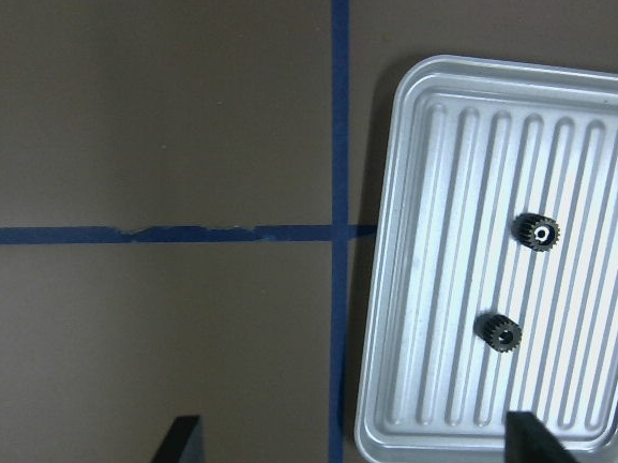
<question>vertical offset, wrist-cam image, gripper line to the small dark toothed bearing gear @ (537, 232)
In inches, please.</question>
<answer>1.9 inches up</answer>
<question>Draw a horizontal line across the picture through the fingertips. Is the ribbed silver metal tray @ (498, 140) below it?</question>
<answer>no</answer>
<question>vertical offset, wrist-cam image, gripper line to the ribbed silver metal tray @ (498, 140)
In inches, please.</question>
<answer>4.1 inches up</answer>
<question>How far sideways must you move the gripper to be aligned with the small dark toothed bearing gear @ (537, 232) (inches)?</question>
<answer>5.0 inches to the right</answer>
